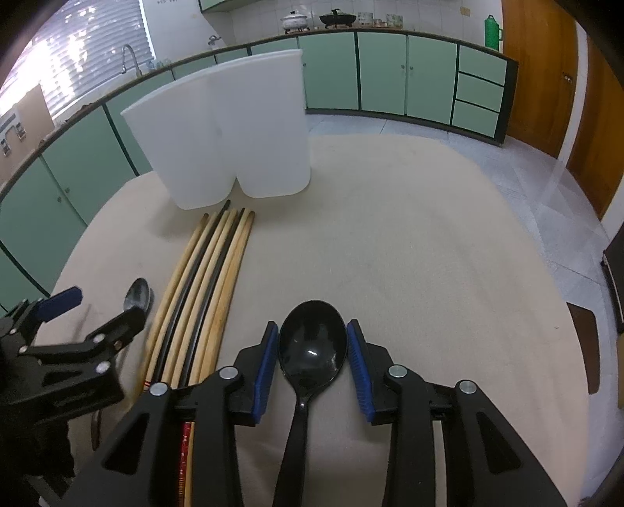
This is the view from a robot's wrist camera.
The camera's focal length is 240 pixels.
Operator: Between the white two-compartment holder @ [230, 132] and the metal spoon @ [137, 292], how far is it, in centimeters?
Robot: ~14.0 cm
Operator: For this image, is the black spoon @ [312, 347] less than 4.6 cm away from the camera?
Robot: no
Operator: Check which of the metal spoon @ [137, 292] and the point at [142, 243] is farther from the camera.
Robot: the point at [142, 243]
